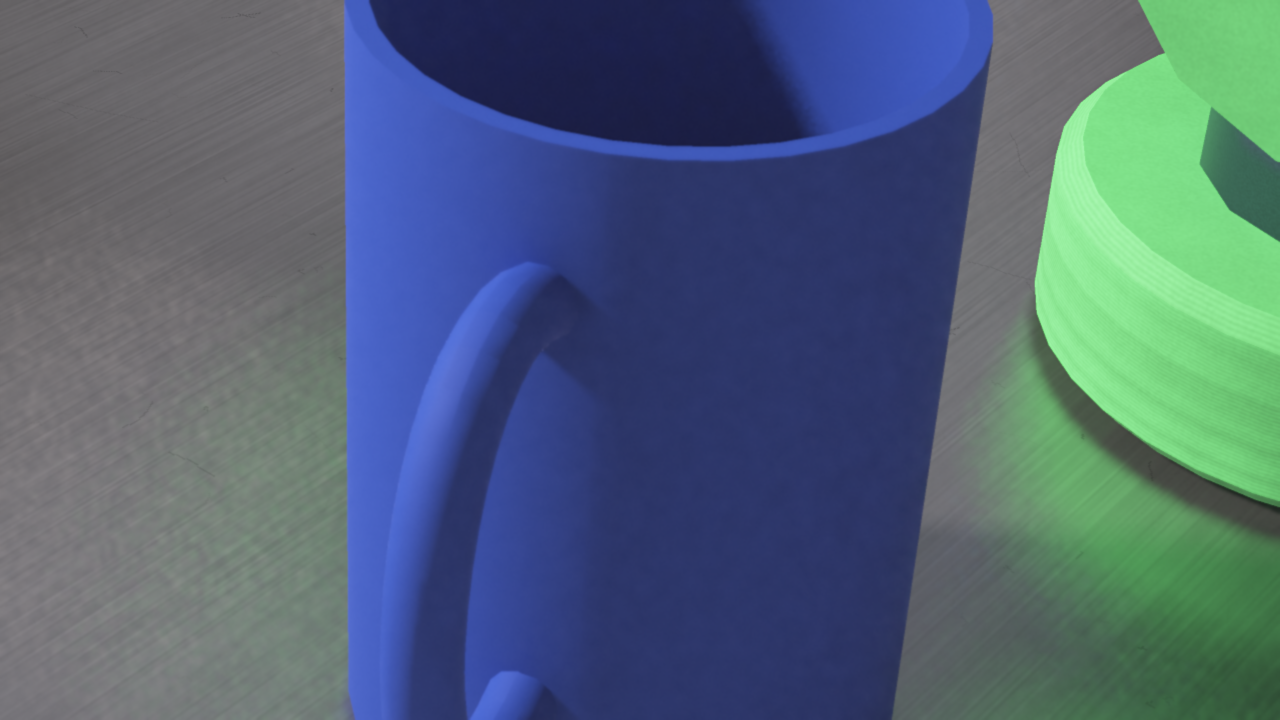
### How far away does point (1203,284) sit from the point where this was shot? Roughly is fine. Say it as you would aloud.
Seventeen inches.

### Distance of point (1170,31) from the lens? Roughly is fine. Say it as you would aloud.
Sixteen inches.

### Which one is farther, camera-wise: point (1215,210) or point (510,589)?
Point (1215,210).

### Tell me how far it is between point (1170,31) and point (770,536). Roughly is fine. Say it as you would aloud.
Five inches.

### the depth at point (1151,407)? Roughly is fine. Say it as you would aloud.
Seventeen inches.

